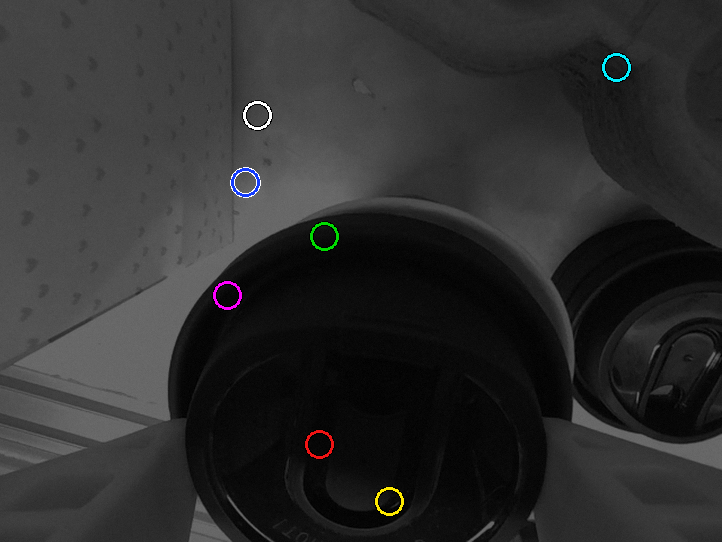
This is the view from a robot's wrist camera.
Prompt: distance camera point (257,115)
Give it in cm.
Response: 20.3 centimeters

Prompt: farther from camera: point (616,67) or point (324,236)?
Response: point (616,67)

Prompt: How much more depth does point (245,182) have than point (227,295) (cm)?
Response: 12.4 centimeters

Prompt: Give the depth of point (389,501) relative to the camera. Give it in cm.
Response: 8.7 centimeters

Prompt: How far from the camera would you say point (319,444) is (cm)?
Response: 8.4 centimeters

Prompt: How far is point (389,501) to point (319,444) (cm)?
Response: 1.9 centimeters

